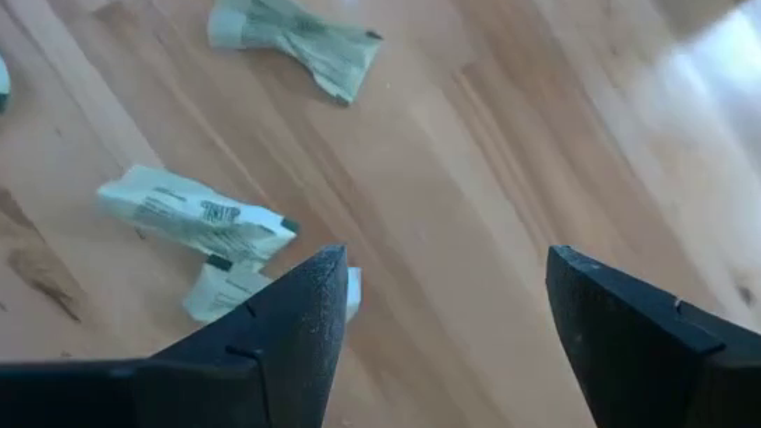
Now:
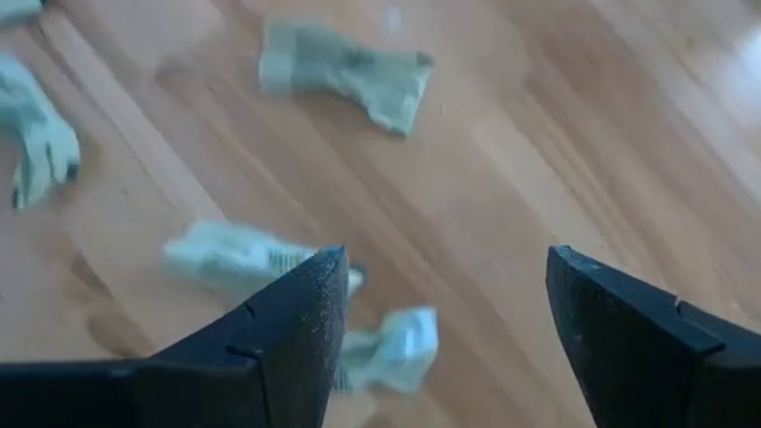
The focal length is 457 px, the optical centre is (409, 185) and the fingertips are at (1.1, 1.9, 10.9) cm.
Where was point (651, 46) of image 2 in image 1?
[580, 50]
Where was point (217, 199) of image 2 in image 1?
[156, 146]
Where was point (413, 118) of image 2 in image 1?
[357, 88]
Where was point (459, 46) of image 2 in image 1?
[408, 26]
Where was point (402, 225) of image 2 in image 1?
[337, 189]
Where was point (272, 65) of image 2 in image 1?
[222, 20]
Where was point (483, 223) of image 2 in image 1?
[412, 193]
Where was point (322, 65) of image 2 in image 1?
[273, 27]
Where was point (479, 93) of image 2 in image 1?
[421, 72]
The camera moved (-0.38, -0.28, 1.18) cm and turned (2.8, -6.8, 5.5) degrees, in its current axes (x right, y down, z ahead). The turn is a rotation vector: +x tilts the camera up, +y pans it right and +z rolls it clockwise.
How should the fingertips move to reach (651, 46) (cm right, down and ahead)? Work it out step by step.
Match in image 1: (580, 50)
Lens distortion: small
With the camera's turn undone = (580, 50) rotated by (-2.8, 6.8, -5.5) degrees = (628, 49)
Disparity in x = 628 - 651 = -23 px
Pixels from centre = 628 - 409 = 219 px
Depth = (focal length × move right - pixels from centre × move ahead) / disparity = (457 × (-0.38) - 219 × 1.18) / (-23) = (-173.66 - 258.42) / (-23) = -432.08 / (-23) = 18.8 cm
Right of the camera = (x - centre x) × depth / focal length = (651 - 409) × 18.8 / 457 = 10.0 cm
Down from the camera = (y - centre y) × depth / focal length = (46 - 185) × 18.8 / 457 = -5.7 cm
From the fingertips = (right, down, depth) - fingertips = (10.0, -5.7, 18.8) - (1.1, 1.9, 10.9) = (8.9, -7.6, 7.9) cm
Between the fingers? no
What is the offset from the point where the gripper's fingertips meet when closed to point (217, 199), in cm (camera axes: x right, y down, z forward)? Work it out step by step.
Match in image 1: (156, 146)
Lens distortion: small
With the camera's turn undone = (156, 146) rotated by (-2.8, 6.8, -5.5) degrees = (222, 190)
Disparity in y = 190 - 199 = -9 px, too small to triangulate
Estimated depth ≈ 16.0 cm
Right of the camera = (x - centre x) × depth / focal length = (217 - 409) × 16.0 / 457 = -6.7 cm
Down from the camera = (y - centre y) × depth / focal length = (199 - 185) × 16.0 / 457 = 0.5 cm
From the fingertips = (right, down, depth) - fingertips = (-6.7, 0.5, 16.0) - (1.1, 1.9, 10.9) = (-7.8, -1.4, 5.1) cm
Between the fingers? no
